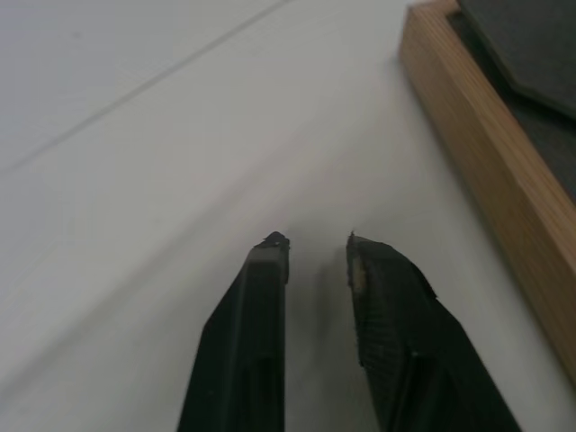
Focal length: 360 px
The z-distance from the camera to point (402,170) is 12.1 centimeters.
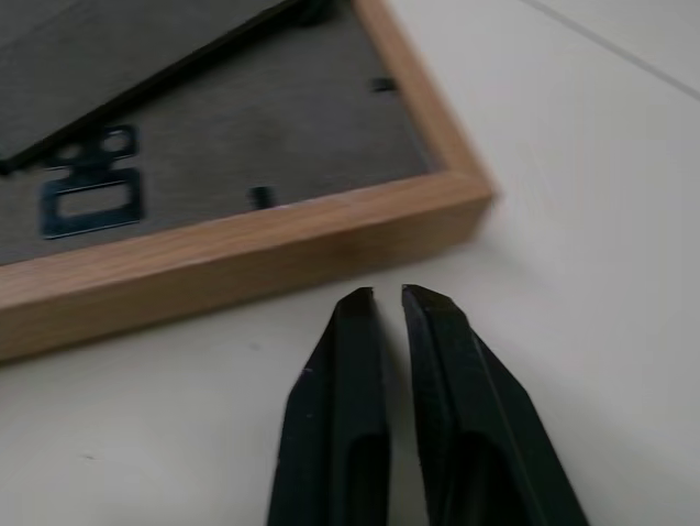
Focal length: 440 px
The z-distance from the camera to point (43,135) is 10.6 centimeters.
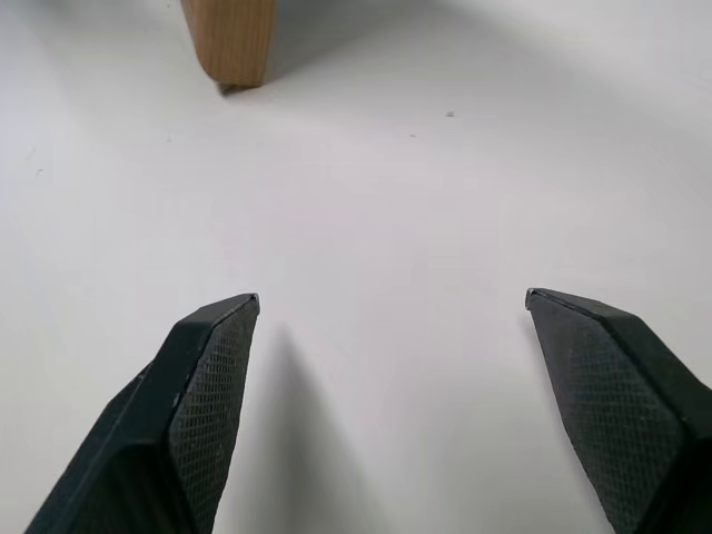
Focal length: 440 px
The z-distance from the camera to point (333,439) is 10.2 centimeters.
